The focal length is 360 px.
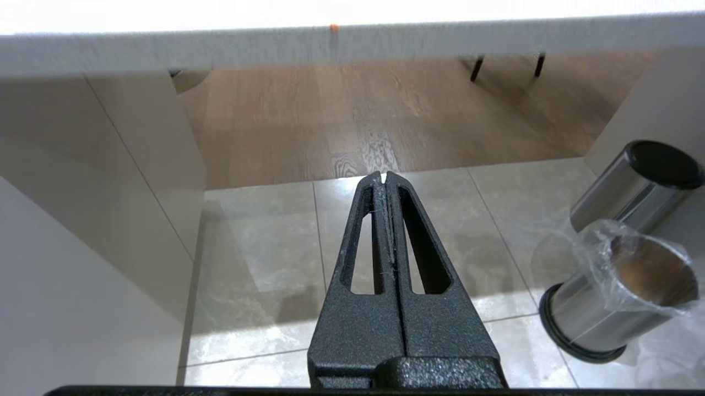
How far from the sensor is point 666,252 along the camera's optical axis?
82.2 centimetres

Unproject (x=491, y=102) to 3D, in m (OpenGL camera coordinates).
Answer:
(0.666, 0.504, -1.741)

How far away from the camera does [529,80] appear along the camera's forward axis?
1.882 m

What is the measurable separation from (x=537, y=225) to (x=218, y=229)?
109.1cm

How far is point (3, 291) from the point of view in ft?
1.194

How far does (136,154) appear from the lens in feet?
2.240

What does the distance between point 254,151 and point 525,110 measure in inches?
50.15

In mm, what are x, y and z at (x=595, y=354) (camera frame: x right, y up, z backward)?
(637, -395, -938)

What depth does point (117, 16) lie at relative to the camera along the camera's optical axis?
0.877 ft

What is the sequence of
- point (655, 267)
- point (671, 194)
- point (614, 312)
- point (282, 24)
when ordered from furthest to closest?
1. point (671, 194)
2. point (655, 267)
3. point (614, 312)
4. point (282, 24)

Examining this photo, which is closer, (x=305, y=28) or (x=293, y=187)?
(x=305, y=28)

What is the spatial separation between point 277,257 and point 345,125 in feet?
2.349

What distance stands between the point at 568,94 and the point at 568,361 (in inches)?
55.38

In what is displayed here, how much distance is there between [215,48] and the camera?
0.286 metres

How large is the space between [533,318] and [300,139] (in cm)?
106.3

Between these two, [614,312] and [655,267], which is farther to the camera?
[655,267]

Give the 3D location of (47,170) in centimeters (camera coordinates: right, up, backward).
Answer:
(-37.9, 4.4, -43.6)

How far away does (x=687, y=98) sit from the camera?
1.034 metres

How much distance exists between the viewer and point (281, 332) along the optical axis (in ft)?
3.160

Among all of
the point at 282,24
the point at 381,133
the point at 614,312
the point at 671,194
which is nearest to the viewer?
the point at 282,24

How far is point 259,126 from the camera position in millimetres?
1546

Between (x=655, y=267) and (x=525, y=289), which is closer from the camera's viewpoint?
(x=655, y=267)

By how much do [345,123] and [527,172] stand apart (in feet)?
2.563
